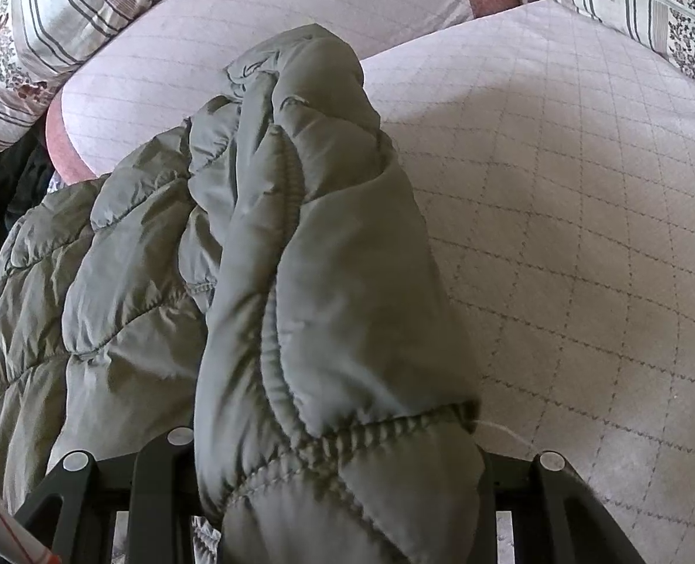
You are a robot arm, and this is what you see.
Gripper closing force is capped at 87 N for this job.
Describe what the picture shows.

A black gripper is at a puffy grey-green quilted garment, with a pale cover stitched in a grid lying behind it.

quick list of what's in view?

puffy quilted garment, pale stitched cover, patterned fabric, black gripper

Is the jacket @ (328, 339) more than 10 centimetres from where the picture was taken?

No

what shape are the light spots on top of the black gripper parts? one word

Round

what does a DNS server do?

It translates domain names into IP addresses.

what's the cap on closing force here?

The closing force is capped at 87 N.

